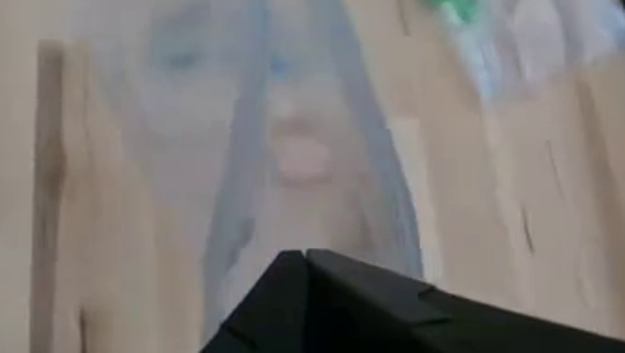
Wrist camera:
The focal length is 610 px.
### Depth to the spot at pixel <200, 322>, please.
8.7 inches

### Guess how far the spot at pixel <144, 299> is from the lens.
8.4 inches

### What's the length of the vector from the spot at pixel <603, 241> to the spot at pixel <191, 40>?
9.4 inches

